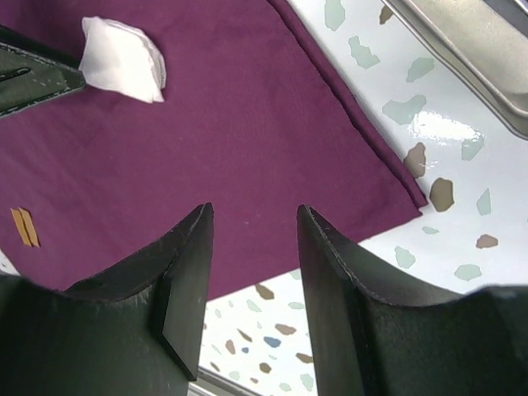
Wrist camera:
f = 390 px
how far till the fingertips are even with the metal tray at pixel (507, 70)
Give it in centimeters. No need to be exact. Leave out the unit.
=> 6
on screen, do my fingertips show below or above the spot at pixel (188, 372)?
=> above
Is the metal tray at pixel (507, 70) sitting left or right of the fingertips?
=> right
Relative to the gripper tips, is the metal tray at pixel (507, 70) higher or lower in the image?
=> higher
